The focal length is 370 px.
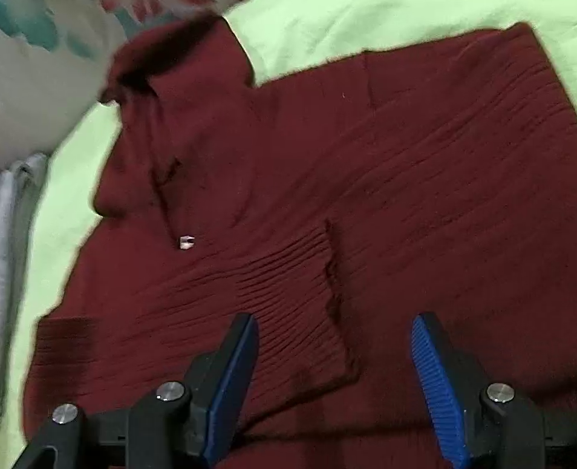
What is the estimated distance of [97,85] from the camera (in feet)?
1.548

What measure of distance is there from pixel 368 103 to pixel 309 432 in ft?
0.561

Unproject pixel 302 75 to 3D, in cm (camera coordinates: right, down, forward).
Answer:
(0.8, -11.3, 24.8)

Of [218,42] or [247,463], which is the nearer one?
[247,463]

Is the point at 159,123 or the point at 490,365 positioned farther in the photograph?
the point at 159,123

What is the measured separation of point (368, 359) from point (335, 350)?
16 millimetres

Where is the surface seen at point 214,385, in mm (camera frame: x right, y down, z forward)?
(-19, 37, 86)

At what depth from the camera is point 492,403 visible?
0.068 meters

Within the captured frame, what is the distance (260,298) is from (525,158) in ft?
0.469

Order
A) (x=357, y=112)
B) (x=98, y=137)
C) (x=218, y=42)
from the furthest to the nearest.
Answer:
1. (x=98, y=137)
2. (x=218, y=42)
3. (x=357, y=112)

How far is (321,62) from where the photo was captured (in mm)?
247

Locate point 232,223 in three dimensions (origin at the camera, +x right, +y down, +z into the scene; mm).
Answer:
(-37, -7, 242)

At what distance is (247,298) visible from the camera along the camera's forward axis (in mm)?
200

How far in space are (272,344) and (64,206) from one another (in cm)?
43.4

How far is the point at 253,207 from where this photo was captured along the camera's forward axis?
9.22 inches

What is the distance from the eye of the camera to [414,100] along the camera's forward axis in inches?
6.83

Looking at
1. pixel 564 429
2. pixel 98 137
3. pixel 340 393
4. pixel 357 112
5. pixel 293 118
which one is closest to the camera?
pixel 564 429

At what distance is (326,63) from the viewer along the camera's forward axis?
236mm

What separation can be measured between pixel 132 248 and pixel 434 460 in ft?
0.919

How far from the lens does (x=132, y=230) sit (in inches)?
12.24

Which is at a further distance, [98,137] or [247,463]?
[98,137]

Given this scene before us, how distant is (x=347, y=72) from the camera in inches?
8.60

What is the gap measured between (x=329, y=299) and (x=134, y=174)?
0.235 metres
